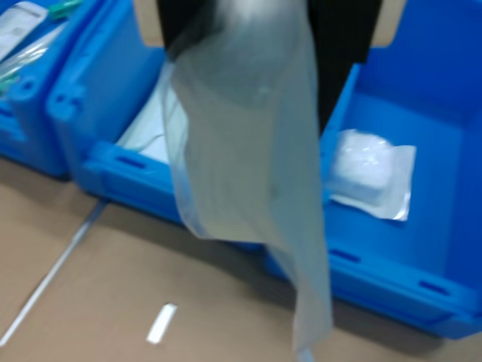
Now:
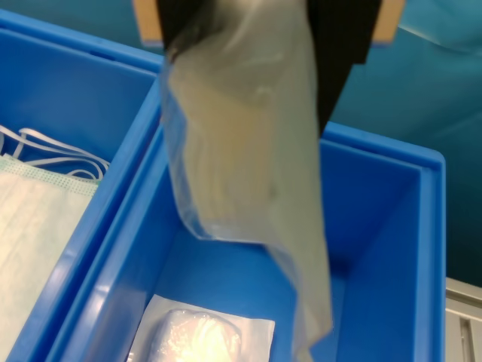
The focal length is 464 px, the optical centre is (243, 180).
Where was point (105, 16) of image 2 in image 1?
out of view
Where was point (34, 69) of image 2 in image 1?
out of view
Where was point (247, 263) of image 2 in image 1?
[381, 117]
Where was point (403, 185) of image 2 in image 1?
out of view
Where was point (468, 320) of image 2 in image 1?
out of view
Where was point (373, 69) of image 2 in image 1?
out of view
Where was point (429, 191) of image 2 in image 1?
out of view
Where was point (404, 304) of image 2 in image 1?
out of view
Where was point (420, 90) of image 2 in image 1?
out of view
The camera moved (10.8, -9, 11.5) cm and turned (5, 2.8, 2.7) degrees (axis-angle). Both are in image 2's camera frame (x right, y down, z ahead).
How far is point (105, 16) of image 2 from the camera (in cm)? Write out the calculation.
Same point in image 1: out of view, so can't triangulate
Depth ≈ 42.0 cm
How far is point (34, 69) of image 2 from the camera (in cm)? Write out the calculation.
Same point in image 1: out of view, so can't triangulate
Depth ≈ 29.9 cm
